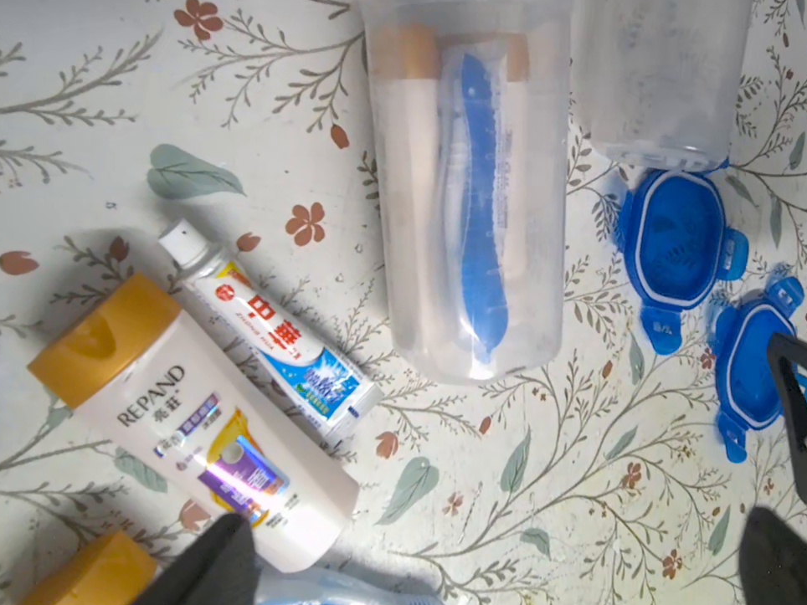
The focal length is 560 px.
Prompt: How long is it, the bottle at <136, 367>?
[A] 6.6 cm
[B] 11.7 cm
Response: B

